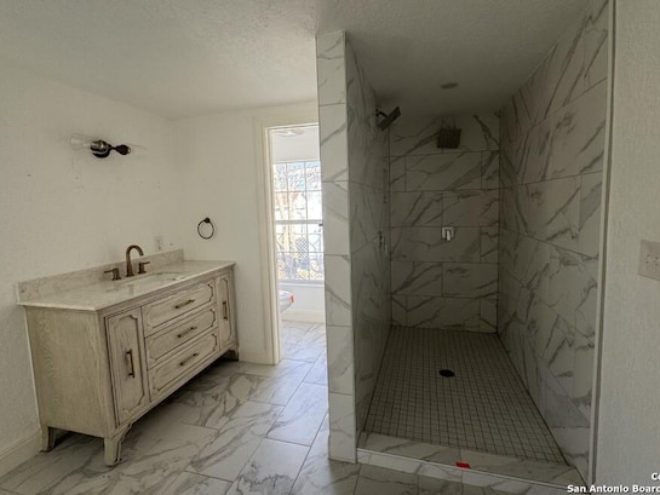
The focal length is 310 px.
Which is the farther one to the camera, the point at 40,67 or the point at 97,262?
the point at 97,262

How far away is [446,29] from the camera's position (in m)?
1.44

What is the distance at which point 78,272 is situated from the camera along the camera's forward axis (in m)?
2.07

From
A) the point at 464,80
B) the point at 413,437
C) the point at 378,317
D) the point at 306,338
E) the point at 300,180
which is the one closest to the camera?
the point at 413,437

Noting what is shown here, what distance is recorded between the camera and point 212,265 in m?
2.65

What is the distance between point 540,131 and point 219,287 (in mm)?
2530

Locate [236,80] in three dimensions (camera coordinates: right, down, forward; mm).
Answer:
(-584, -1058, 2005)

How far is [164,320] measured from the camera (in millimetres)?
2070

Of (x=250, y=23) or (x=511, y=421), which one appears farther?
(x=511, y=421)

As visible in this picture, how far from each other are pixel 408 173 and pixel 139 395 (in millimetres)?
2804

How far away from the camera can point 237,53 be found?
166 cm

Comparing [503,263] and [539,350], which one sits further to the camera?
[503,263]

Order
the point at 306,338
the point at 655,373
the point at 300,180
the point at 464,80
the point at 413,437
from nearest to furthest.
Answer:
1. the point at 655,373
2. the point at 413,437
3. the point at 464,80
4. the point at 306,338
5. the point at 300,180

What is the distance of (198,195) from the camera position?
111 inches

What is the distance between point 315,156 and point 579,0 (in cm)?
294

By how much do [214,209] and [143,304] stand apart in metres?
1.11

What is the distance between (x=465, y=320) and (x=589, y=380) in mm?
1878

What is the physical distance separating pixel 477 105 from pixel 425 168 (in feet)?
2.31

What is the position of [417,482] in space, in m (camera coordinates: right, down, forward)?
(0.42, 1.13, 1.48)

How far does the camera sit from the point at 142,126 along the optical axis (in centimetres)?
254

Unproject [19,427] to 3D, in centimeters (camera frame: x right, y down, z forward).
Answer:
(-169, 99, 179)

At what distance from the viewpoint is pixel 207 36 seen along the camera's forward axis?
1.49 meters

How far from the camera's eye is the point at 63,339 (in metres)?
1.73
